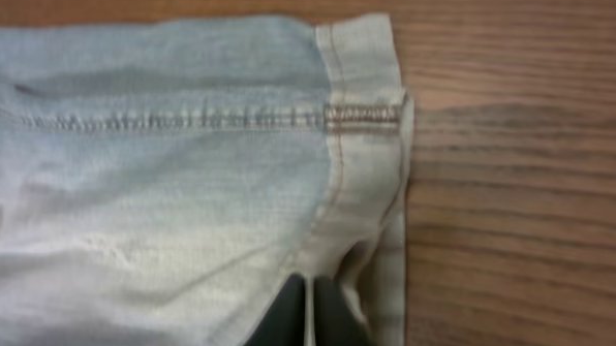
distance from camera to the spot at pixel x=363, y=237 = 16.0 cm.
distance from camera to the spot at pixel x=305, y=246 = 17.1 cm.
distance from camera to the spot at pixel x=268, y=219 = 17.9 cm.
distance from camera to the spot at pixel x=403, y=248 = 16.0 cm.
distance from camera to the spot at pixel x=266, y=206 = 17.9 cm.
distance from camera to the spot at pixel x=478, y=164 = 15.3 cm.
